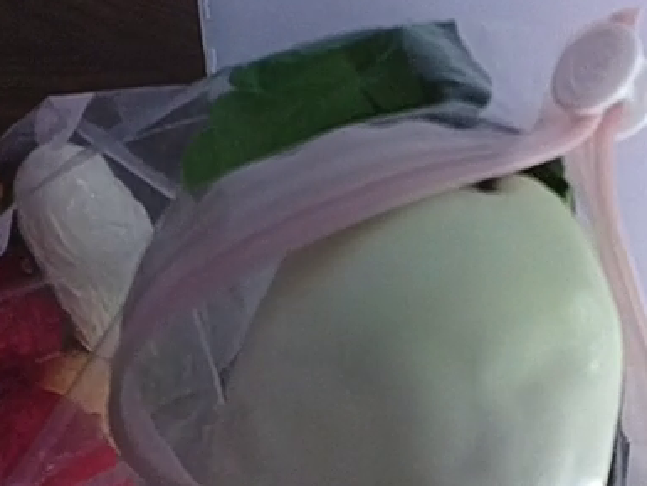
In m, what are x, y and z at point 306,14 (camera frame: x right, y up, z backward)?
(-0.019, 0.224, -0.526)

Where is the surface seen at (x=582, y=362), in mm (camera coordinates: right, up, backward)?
(29, -13, -58)

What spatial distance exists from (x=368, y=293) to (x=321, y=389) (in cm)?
1.2

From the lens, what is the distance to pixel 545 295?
0.195 ft

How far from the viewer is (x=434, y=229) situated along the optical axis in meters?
0.062

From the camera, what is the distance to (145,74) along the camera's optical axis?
0.415 m

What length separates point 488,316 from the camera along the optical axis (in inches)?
2.27

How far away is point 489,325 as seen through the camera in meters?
0.057

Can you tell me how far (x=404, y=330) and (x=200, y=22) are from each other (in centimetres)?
55.8

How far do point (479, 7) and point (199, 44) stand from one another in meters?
0.260

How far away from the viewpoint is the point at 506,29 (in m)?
0.471

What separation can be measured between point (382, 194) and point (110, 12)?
38.9cm

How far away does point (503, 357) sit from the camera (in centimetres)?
5.6

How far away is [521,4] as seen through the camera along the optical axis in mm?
462

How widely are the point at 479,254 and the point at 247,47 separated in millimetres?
537

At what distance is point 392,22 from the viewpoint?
0.504 metres

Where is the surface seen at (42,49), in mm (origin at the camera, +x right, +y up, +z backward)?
(-179, 121, -315)
